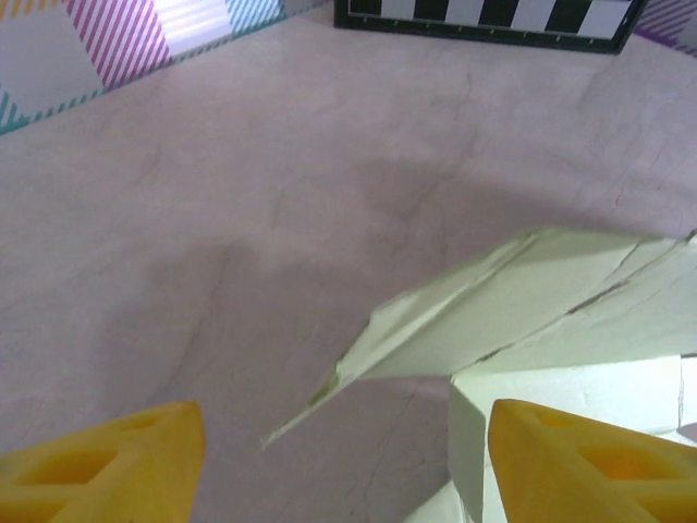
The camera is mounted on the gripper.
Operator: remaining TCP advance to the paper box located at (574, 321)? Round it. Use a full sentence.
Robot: The fingertips would come level with the paper box located at (574, 321) after a forward move of 0.04 meters.
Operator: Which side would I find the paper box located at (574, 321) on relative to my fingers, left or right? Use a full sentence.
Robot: From the hand's current position, the paper box located at (574, 321) is to the right.
